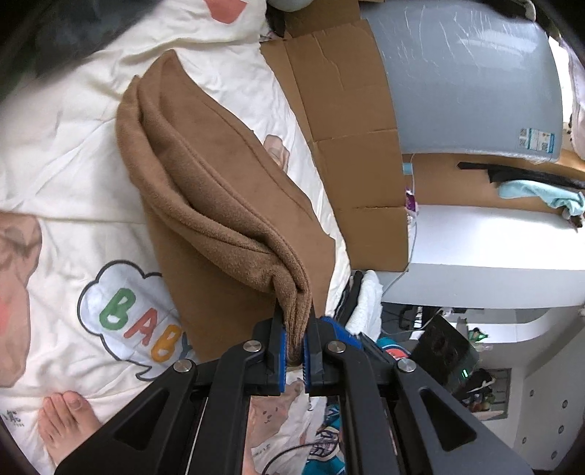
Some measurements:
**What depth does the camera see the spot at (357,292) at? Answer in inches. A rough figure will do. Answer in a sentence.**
The spot at (357,292) sits 26 inches from the camera.

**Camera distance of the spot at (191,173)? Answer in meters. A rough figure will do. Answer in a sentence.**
Looking through the camera, the spot at (191,173) is about 0.11 meters away.

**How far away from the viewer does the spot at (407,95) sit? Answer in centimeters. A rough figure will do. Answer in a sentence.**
The spot at (407,95) has a depth from the camera of 37 centimeters.

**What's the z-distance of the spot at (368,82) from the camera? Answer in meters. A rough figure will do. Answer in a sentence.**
Seen from the camera, the spot at (368,82) lies at a depth of 0.38 meters.

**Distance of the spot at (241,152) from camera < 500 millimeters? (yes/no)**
Yes.

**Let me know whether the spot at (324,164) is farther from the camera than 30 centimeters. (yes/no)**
Yes.

